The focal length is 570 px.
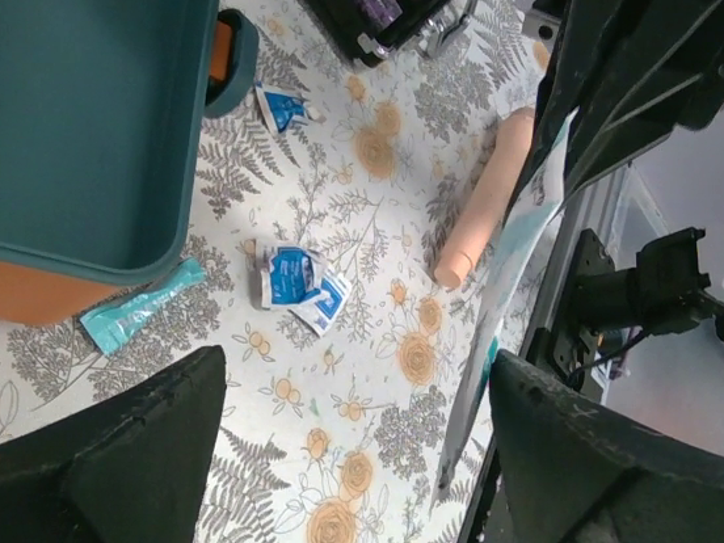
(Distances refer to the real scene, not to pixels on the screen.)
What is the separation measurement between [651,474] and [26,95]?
8.73 inches

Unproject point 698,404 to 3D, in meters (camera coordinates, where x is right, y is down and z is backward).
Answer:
(0.485, 0.192, -0.802)

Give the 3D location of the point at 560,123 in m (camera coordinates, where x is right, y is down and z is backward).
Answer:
(0.058, -0.043, -0.166)

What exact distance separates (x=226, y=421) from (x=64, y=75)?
206mm

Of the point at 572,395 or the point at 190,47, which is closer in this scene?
the point at 572,395

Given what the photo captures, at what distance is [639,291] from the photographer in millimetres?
561

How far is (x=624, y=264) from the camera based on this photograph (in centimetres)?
74.1

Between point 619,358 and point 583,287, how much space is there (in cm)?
12.5

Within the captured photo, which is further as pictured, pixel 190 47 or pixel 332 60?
pixel 332 60

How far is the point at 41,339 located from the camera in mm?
280

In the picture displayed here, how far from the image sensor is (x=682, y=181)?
824mm

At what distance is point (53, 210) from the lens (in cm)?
19.7

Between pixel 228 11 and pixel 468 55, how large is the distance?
1.370ft

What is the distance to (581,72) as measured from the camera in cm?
16.3

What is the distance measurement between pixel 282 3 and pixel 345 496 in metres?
0.369

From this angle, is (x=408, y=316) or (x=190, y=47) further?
(x=408, y=316)

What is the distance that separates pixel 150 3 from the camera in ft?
0.797

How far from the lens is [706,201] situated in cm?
82.9

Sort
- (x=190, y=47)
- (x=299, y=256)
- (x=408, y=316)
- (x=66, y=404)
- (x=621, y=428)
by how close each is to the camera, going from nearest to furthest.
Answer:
1. (x=621, y=428)
2. (x=190, y=47)
3. (x=66, y=404)
4. (x=299, y=256)
5. (x=408, y=316)

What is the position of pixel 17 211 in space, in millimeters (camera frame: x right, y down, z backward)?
(-116, -20, -189)

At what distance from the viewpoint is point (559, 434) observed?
0.312 ft

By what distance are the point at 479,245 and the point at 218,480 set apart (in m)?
0.288

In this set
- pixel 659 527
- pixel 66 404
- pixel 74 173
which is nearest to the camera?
pixel 659 527
